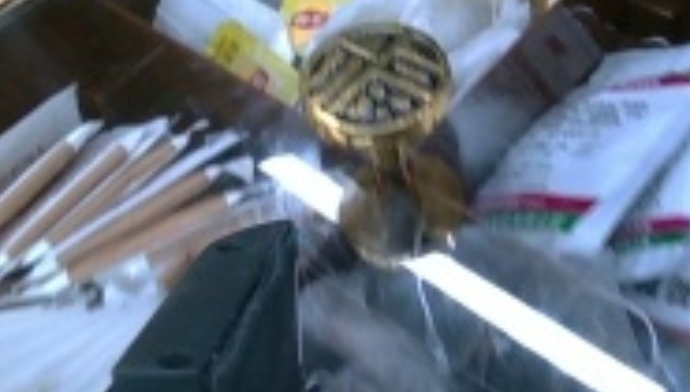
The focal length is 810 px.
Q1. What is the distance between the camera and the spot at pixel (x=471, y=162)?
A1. 22.4 cm

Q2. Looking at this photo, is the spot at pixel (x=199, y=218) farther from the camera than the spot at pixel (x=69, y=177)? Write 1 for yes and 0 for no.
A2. 0

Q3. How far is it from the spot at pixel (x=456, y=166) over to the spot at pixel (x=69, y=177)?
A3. 10.9 cm

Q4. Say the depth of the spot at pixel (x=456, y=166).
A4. 21.9 cm

